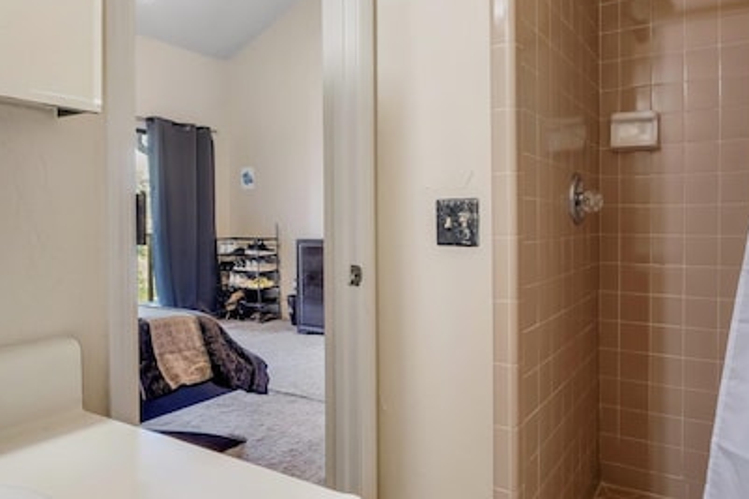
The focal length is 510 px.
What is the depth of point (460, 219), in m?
1.293
